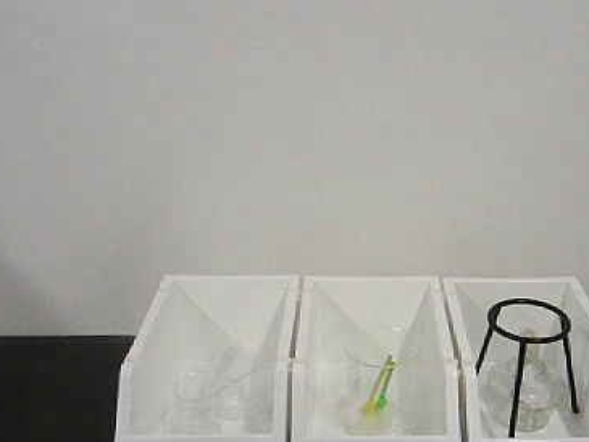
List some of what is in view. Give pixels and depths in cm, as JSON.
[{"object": "black metal tripod stand", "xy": [492, 318], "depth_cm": 89.7}, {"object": "glass beaker with droppers", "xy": [376, 363], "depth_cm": 92.2}, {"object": "clear glassware in left bin", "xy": [205, 399], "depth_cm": 85.7}, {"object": "round glass flask", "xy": [536, 410], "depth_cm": 83.7}]
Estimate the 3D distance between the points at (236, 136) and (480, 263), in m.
0.326
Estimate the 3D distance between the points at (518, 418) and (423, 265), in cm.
22.4
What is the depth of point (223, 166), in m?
0.908
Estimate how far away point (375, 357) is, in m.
0.921
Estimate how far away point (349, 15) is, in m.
0.843
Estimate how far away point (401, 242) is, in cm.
95.4
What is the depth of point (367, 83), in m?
0.876
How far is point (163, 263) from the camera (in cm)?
96.0
